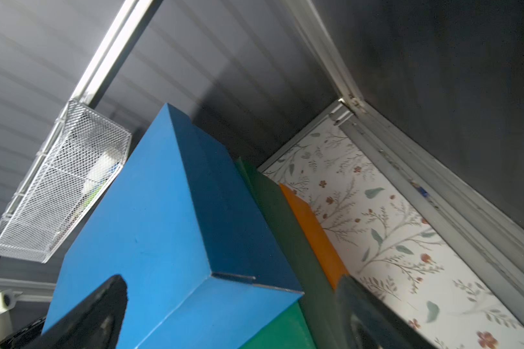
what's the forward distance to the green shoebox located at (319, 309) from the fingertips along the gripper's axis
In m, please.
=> 0.076 meters
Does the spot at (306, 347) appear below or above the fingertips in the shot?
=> below
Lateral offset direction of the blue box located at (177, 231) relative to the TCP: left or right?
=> left
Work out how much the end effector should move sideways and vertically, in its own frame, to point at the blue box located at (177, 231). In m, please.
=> 0.046 meters left; 0.030 meters down
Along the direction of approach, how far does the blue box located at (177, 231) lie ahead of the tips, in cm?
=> 6.6 centimeters
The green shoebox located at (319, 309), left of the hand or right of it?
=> right
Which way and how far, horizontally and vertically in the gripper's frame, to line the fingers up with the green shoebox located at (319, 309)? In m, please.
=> 0.086 meters right; 0.137 meters down
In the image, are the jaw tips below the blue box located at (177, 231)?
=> yes
